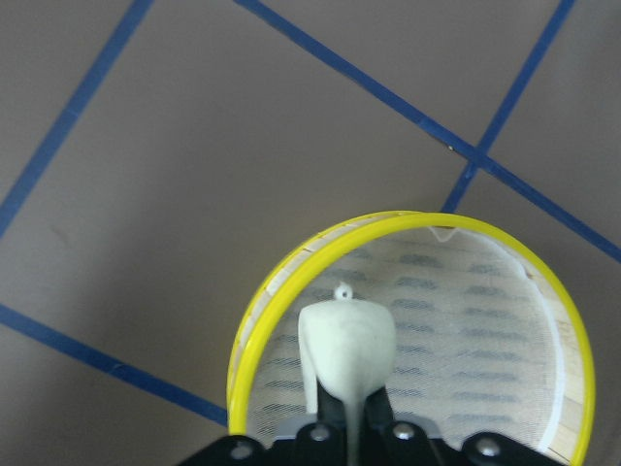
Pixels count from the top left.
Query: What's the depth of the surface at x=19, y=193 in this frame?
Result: The surface at x=19, y=193 lies at roughly 26.1 centimeters from the camera.
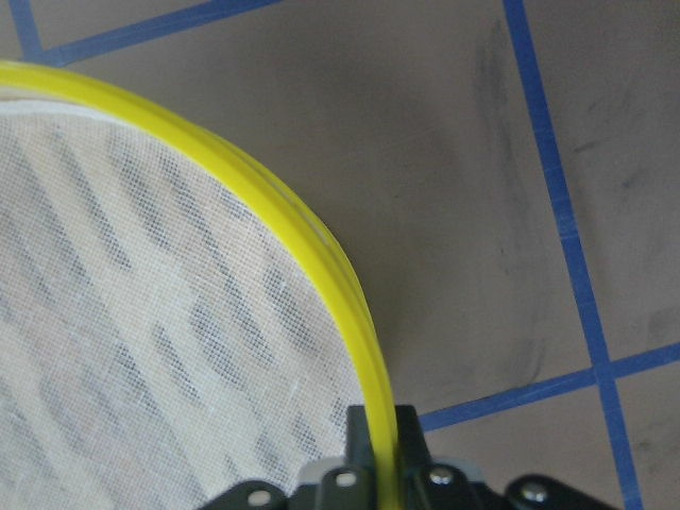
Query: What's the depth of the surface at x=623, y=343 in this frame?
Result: The surface at x=623, y=343 lies at roughly 26.2 centimeters from the camera.
